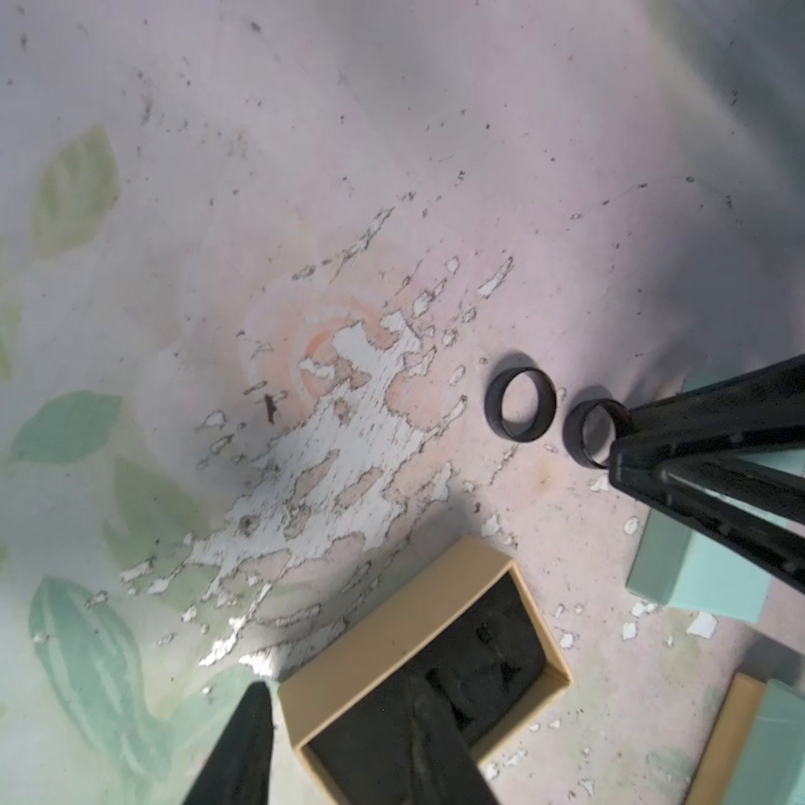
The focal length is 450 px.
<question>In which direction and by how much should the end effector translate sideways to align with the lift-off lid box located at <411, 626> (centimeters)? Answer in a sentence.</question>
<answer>The lateral shift required before the jaws line up with the lift-off lid box located at <411, 626> is 2.1 centimeters right.</answer>
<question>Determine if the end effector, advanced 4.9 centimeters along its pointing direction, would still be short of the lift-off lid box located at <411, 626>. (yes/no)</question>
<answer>No</answer>
